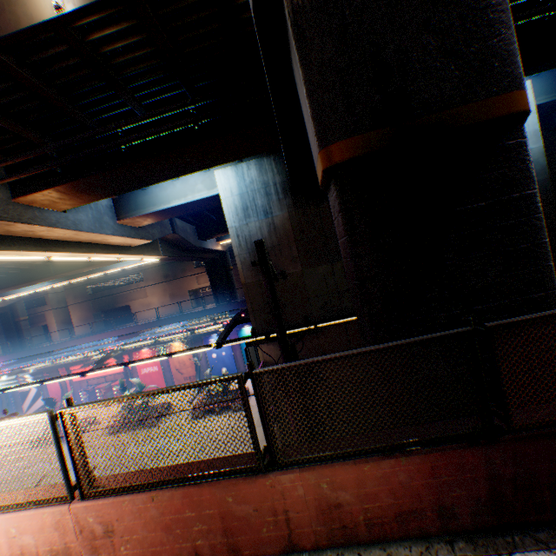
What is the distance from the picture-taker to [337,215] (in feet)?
16.6

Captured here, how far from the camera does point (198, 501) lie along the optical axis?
11.0 feet

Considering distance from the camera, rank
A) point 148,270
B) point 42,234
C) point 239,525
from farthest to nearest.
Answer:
1. point 148,270
2. point 42,234
3. point 239,525

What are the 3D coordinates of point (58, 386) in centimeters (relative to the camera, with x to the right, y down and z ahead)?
(-2315, 1142, 2934)

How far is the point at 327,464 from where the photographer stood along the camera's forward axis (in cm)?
320

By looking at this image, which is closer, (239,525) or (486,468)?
(486,468)

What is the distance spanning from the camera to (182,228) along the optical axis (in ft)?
76.5

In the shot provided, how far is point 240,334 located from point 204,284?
2397 cm

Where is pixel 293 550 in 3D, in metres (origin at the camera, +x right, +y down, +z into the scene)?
(0.18, 3.21, 3.28)

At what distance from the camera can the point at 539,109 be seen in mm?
13258

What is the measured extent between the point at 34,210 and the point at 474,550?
14504 millimetres

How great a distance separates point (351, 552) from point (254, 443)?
1.60 m

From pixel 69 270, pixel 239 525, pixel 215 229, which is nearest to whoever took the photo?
pixel 239 525

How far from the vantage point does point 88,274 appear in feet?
110

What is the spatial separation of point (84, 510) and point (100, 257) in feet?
50.3

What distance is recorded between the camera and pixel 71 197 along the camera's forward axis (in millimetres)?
10688

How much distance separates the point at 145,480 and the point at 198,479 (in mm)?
706

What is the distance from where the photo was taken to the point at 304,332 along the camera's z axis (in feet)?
17.8

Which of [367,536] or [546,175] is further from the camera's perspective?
[546,175]

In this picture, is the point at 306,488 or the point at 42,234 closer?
the point at 306,488

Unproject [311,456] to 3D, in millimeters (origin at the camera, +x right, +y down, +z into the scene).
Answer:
(381, 2032, 3164)

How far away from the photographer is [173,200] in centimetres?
1474

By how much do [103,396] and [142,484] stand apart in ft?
101
